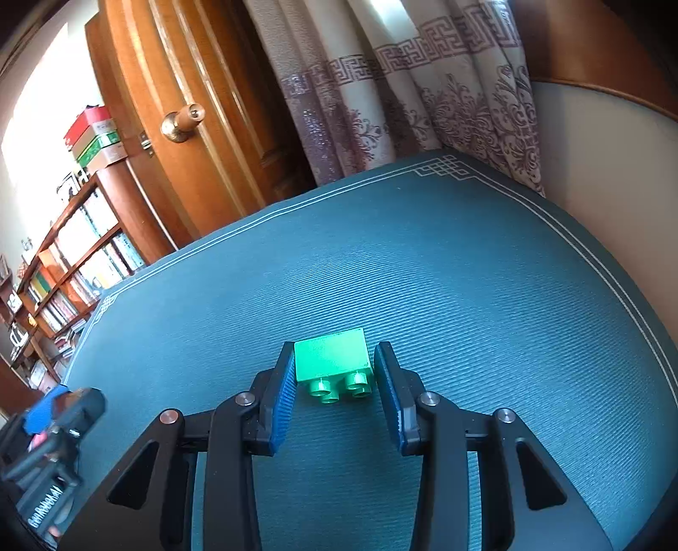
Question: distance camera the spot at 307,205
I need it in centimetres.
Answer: Approximately 34.2 cm

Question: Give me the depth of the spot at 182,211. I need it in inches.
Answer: Approximately 17.0 in

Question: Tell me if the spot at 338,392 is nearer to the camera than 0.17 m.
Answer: Yes

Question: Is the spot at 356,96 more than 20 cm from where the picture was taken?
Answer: Yes

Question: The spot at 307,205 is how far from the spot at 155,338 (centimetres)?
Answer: Approximately 25.6 cm

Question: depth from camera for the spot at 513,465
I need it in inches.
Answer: Approximately 1.7 in

